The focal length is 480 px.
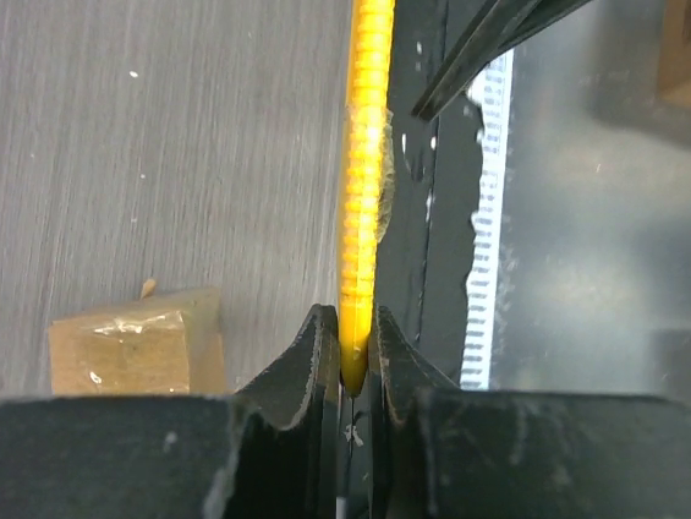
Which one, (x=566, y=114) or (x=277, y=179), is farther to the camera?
(x=566, y=114)

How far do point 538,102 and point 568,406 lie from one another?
1.519 ft

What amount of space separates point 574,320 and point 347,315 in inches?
15.21

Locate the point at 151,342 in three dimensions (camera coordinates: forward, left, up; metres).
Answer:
(0.195, 0.078, -0.033)

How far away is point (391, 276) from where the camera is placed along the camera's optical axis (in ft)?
1.330

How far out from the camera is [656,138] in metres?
0.463

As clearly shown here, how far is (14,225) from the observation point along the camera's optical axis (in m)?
0.355

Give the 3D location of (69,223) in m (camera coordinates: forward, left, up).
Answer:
(0.362, 0.206, 0.027)

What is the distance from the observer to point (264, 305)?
38.5cm

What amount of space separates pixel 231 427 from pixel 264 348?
35.5 cm

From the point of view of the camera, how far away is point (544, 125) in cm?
44.0

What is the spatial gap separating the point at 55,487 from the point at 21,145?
0.401 metres

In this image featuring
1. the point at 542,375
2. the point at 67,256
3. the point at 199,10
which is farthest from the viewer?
the point at 542,375

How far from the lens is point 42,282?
1.169ft

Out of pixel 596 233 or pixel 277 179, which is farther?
pixel 596 233

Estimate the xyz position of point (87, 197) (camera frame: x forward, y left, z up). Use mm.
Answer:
(365, 194, 46)

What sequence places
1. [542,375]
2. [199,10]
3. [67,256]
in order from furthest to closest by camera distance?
[542,375] > [199,10] > [67,256]

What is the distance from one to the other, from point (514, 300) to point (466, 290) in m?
0.047

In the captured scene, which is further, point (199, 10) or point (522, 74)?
point (522, 74)

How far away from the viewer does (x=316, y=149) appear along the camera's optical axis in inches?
15.71

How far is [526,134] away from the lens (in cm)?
43.6

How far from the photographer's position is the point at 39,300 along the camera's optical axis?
1.166 feet

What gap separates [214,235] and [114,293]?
0.278 ft
